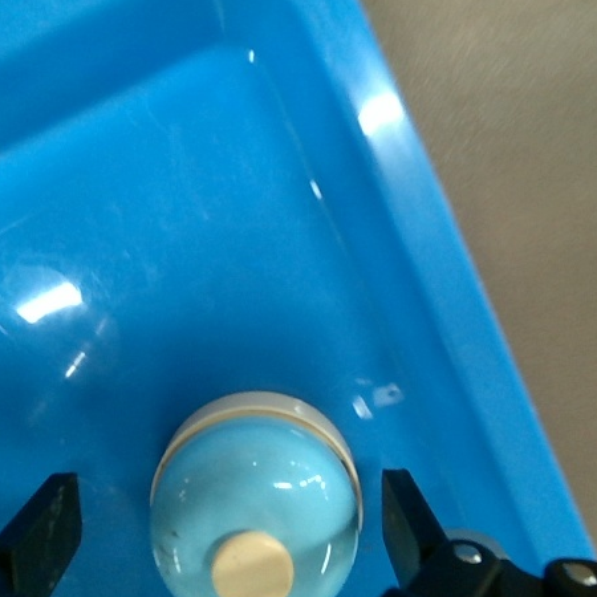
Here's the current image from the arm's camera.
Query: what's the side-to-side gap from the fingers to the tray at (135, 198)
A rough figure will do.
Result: 28mm left
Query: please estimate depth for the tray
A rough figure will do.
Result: around 156mm
